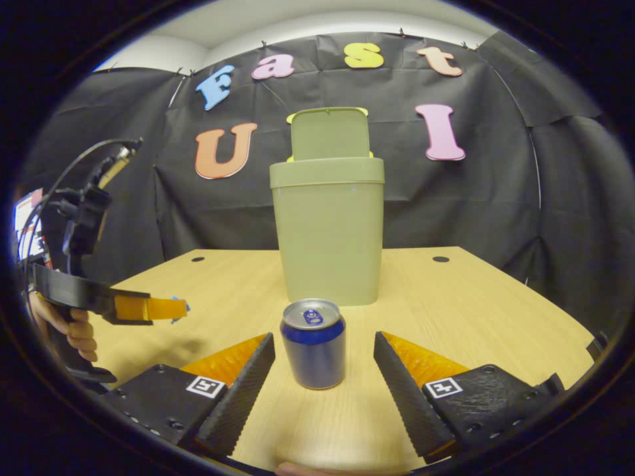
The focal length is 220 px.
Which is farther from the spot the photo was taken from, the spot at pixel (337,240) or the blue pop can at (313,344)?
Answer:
The spot at pixel (337,240) sits farther back.
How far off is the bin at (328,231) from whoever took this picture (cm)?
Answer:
That's 35.4 centimetres.
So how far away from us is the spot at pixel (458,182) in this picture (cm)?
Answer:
It's roughly 65.3 centimetres from the lens.
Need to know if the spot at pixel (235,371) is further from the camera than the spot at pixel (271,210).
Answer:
nope
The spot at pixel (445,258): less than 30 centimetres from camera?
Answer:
nope
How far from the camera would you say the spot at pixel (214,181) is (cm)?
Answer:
84.0 centimetres from the camera.
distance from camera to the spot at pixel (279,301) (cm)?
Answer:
Somewhere near 40.8 centimetres.
